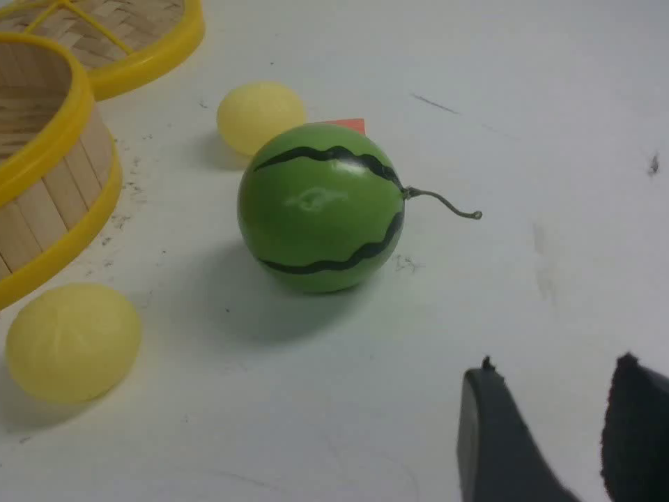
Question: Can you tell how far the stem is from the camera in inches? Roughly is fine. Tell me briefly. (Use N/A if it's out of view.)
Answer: Approximately 14 in.

